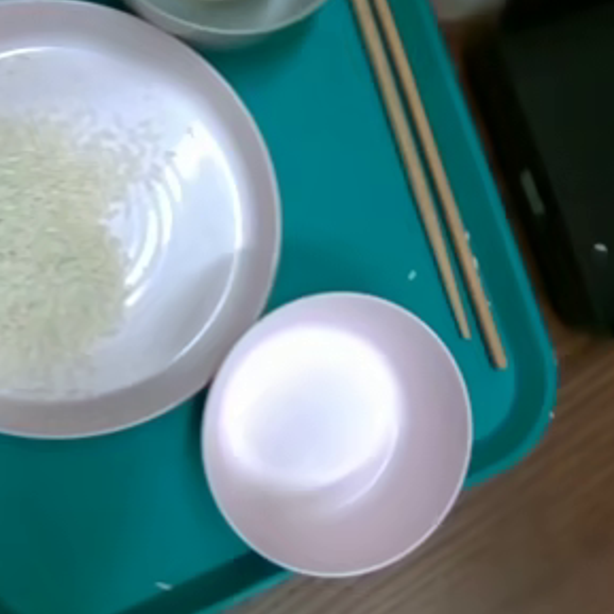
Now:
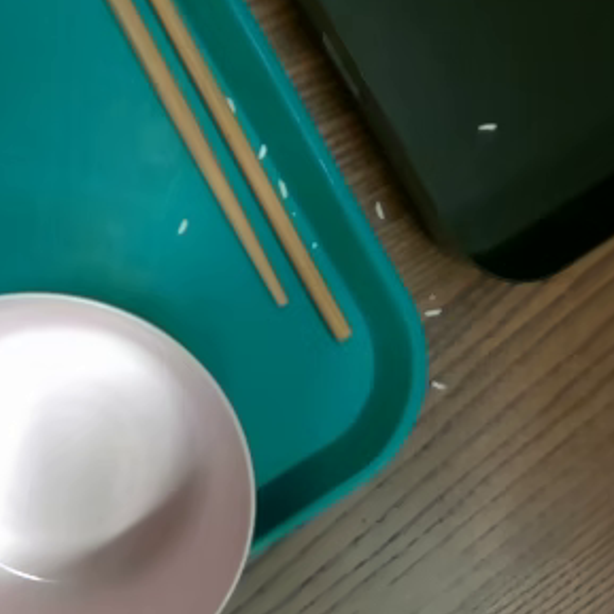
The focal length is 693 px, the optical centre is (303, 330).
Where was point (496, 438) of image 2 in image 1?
[580, 458]
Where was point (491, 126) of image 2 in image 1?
[603, 247]
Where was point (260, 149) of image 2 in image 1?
[466, 235]
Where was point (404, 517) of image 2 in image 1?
[516, 503]
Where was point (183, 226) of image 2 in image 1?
[412, 275]
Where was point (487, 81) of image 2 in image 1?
[604, 219]
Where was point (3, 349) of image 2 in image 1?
[304, 332]
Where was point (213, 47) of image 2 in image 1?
[450, 166]
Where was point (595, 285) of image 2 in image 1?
out of view
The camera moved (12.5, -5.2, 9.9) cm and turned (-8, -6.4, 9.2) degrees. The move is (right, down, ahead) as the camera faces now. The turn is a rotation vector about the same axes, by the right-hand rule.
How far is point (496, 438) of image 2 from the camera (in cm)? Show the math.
In image 1: (580, 458)
Lens distortion: small
With the camera's turn undone = (580, 458) rotated by (8, 6.4, -9.2) degrees = (680, 310)
Disparity in x = 680 − 496 = 184 px
Pixels from centre = 680 − 303 = 377 px
Depth = (focal length × move right − pixels from centre × move ahead) ÷ disparity = (693 × 12.5 − 377 × 9.9) ÷ 184 = (8662.5 − 3732.3) ÷ 184 = 4930.2 ÷ 184 = 26.8 cm
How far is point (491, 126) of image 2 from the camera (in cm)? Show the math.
In image 1: (603, 247)
Lens distortion: small
With the camera's turn undone = (603, 247) rotated by (8, 6.4, -9.2) degrees = (684, 80)
Disparity in x = 684 − 491 = 193 px
Pixels from centre = 684 − 303 = 381 px
Depth = (focal length × move right − pixels from centre × move ahead) ÷ disparity = (693 × 12.5 − 381 × 9.9) ÷ 193 = (8662.5 − 3771.9) ÷ 193 = 4890.6 ÷ 193 = 25.3 cm
